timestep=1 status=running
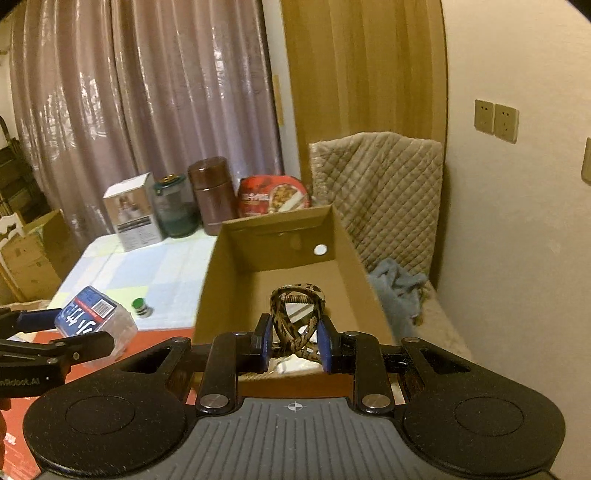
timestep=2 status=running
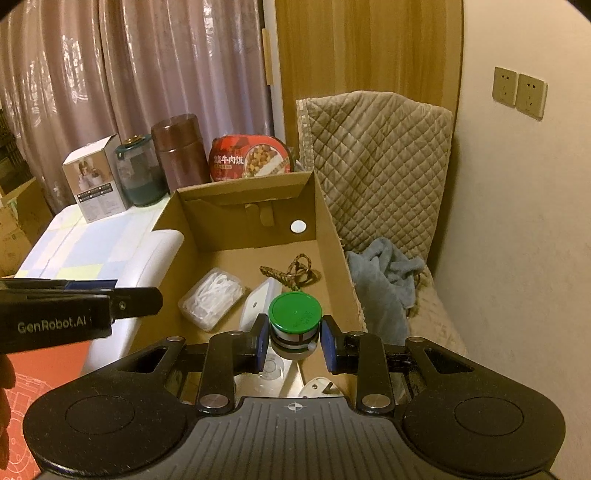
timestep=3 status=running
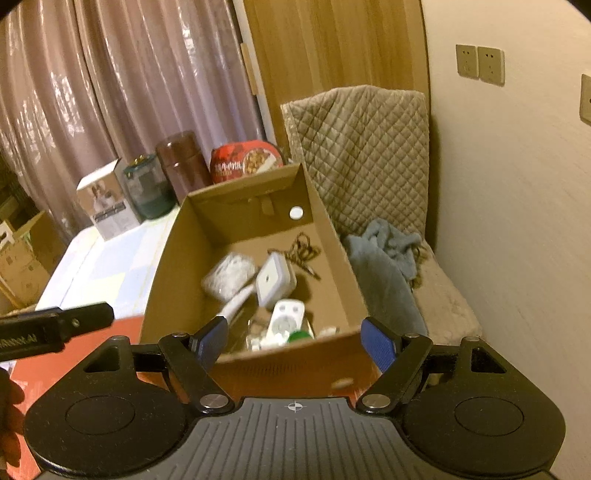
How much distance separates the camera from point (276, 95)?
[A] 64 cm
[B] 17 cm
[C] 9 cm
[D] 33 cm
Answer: A
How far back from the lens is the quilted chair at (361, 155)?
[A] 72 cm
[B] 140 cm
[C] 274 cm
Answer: A
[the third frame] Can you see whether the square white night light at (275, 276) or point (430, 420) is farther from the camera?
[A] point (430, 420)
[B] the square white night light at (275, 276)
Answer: B
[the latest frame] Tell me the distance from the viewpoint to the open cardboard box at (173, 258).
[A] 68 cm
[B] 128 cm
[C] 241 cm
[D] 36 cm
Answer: D
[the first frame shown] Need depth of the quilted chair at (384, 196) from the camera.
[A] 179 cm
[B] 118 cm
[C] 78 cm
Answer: C
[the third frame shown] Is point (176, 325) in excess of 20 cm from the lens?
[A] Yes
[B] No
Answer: A
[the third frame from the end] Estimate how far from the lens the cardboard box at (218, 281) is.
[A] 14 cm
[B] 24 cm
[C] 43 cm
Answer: C
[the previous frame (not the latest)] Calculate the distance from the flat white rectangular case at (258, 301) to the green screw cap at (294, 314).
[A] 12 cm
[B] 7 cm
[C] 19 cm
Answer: C
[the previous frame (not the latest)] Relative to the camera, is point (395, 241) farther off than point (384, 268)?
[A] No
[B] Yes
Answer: B
